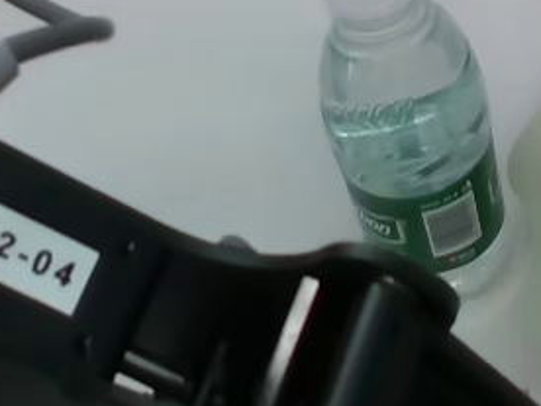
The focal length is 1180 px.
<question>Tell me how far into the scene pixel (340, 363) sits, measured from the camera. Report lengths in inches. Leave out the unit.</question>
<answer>7.8</answer>
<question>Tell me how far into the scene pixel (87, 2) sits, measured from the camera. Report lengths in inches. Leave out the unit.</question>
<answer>26.7</answer>
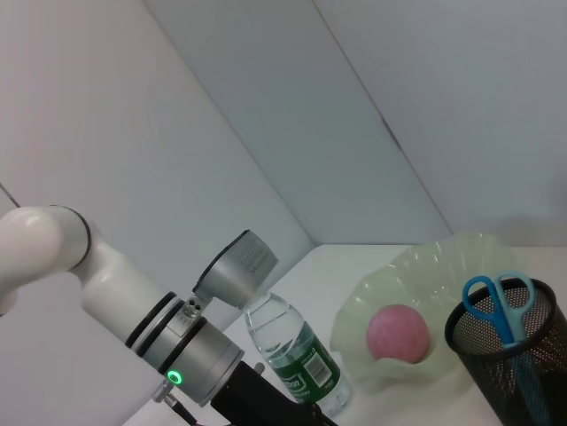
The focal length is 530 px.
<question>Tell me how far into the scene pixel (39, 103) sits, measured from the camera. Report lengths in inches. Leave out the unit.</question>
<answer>34.2</answer>
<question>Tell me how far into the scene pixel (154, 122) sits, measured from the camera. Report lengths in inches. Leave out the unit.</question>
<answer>37.5</answer>
